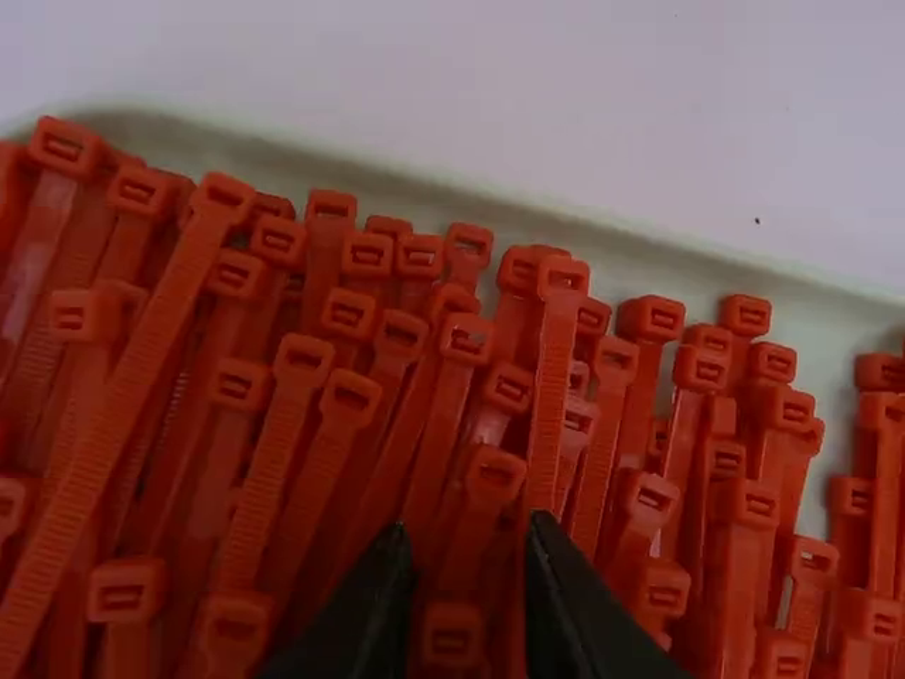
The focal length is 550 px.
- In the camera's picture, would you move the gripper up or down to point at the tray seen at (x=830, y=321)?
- up
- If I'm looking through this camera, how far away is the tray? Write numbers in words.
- twelve centimetres
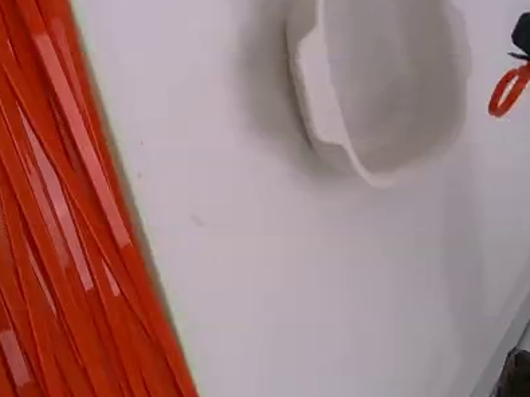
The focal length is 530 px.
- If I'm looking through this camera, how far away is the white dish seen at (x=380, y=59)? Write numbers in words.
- forty centimetres
